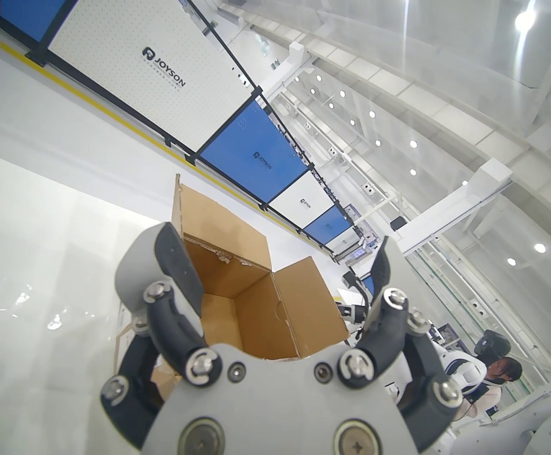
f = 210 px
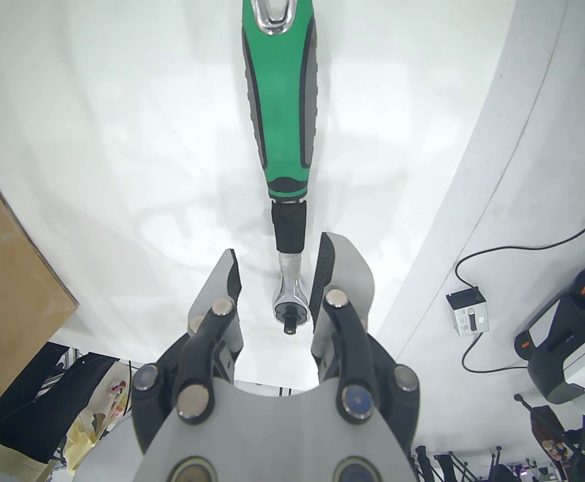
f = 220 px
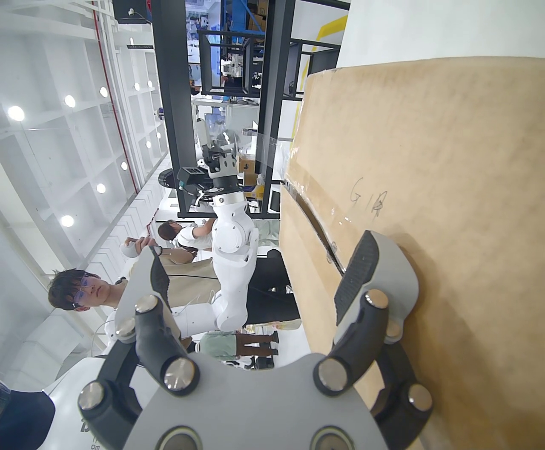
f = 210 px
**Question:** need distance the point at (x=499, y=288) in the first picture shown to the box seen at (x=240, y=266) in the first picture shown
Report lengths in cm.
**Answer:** 765.7 cm

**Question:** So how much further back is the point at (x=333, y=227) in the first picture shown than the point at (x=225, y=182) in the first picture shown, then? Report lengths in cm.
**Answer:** 205.4 cm

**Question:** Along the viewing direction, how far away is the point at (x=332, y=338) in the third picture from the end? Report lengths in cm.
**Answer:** 44.1 cm

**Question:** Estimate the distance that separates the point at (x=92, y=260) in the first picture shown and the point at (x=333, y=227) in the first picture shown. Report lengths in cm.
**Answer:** 490.9 cm

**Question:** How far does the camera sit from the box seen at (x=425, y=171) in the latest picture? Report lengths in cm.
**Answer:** 8.2 cm

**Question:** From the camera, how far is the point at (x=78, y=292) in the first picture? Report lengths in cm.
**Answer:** 32.6 cm

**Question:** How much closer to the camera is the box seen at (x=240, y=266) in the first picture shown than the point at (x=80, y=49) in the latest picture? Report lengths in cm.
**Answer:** 348.3 cm

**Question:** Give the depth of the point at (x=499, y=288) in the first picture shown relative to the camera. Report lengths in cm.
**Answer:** 504.5 cm

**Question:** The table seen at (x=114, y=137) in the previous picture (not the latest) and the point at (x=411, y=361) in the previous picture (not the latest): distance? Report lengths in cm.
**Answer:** 152.1 cm

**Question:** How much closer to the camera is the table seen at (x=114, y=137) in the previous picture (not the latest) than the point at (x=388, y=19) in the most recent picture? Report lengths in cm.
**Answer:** 16.4 cm

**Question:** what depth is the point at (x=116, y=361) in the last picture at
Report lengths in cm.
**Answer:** 7.2 cm

